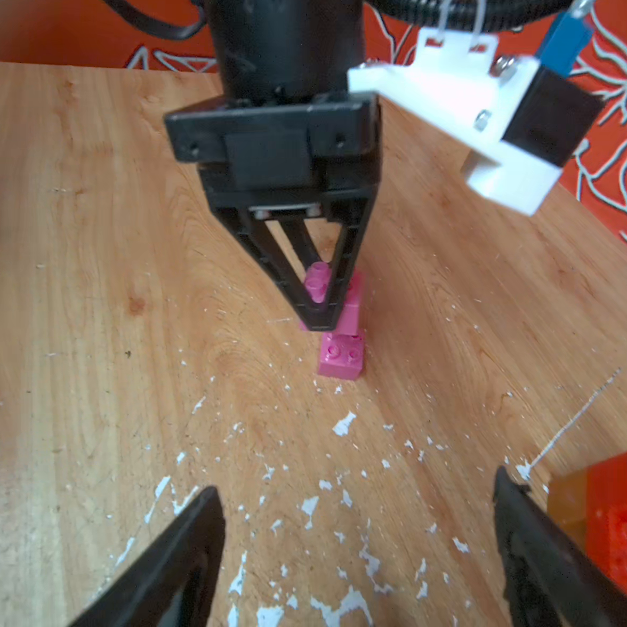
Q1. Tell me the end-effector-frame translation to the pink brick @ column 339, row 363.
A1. left: 1.6 centimetres / down: 7.0 centimetres / forward: 15.4 centimetres

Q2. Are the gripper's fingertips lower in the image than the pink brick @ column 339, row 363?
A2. yes

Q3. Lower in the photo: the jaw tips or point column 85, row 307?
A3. the jaw tips

